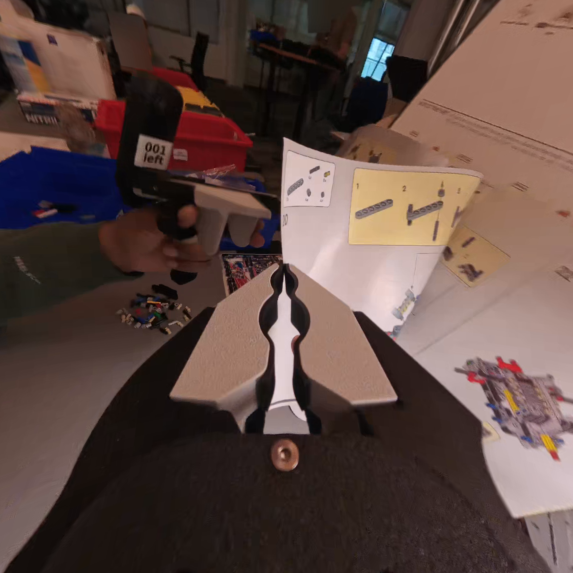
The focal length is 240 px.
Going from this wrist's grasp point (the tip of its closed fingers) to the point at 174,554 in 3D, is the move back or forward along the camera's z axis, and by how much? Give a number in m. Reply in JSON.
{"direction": "back", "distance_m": 0.115}

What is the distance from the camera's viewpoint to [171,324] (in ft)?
1.387

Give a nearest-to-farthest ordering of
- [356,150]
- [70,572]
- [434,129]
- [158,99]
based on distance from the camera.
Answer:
[70,572], [158,99], [434,129], [356,150]

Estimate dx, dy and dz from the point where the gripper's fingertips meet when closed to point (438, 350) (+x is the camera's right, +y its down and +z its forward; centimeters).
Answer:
(14.6, 7.6, 7.8)

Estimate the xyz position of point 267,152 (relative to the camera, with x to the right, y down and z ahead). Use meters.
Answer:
(-0.257, -1.819, 3.266)

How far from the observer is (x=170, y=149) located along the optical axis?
0.259m

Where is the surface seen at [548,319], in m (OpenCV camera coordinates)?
(0.204, 0.026, 0.187)

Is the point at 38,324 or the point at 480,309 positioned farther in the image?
the point at 38,324

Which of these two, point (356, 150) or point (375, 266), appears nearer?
point (375, 266)

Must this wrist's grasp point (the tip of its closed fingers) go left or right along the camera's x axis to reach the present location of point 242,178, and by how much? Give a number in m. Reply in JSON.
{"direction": "left", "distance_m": 0.116}

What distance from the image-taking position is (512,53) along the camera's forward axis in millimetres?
231

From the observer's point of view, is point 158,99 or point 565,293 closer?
point 565,293

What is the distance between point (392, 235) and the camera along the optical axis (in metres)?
0.196

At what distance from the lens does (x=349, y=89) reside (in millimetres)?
4302

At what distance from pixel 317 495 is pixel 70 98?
1.285m

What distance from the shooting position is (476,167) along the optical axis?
0.769ft

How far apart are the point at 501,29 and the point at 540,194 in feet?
0.607

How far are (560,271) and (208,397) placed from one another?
0.268m

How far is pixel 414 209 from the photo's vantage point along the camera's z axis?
197 millimetres

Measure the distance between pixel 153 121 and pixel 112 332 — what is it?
12.75 inches

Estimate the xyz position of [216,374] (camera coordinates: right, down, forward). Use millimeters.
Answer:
(-20, 26, 70)

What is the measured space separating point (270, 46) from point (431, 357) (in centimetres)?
362.0

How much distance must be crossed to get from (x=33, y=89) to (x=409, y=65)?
5.827 feet

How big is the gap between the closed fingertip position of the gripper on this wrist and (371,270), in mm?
84

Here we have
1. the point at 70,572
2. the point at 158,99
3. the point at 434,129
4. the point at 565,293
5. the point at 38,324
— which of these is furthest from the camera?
the point at 38,324

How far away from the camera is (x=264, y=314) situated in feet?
0.316

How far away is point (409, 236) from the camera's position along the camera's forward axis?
20.5cm
